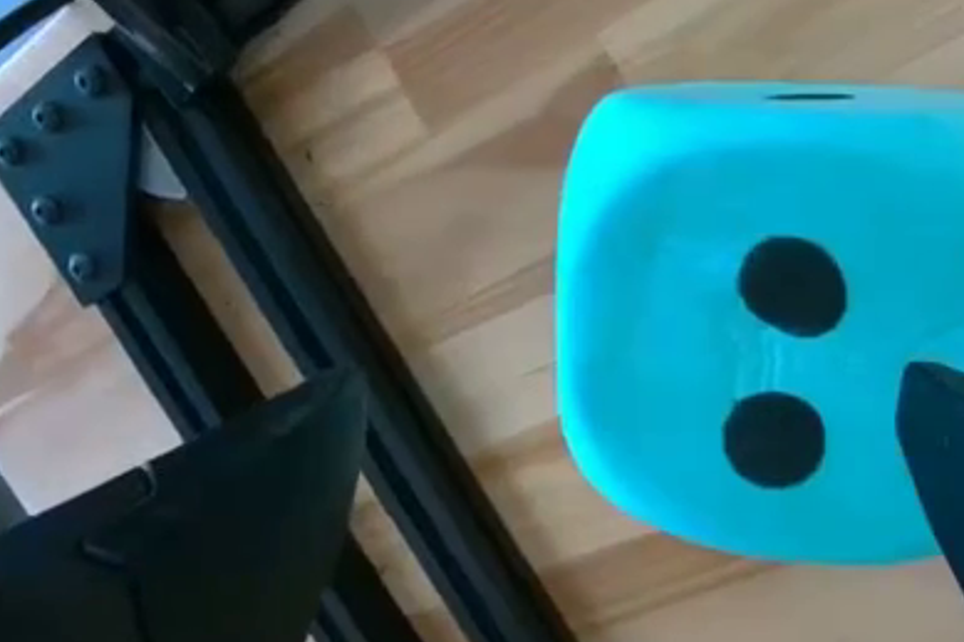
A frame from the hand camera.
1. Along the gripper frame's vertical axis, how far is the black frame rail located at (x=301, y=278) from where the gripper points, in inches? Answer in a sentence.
In the gripper's frame, the vertical correction needed to align with the black frame rail located at (x=301, y=278) is 1.2 inches down.
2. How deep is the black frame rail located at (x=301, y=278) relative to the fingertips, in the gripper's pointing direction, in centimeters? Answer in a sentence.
The fingertips would draw level with the black frame rail located at (x=301, y=278) after a forward move of 12.2 centimeters.
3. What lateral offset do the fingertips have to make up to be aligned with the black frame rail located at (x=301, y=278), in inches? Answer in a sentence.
The left-right offset of the black frame rail located at (x=301, y=278) with respect to the end effector is 3.4 inches left.
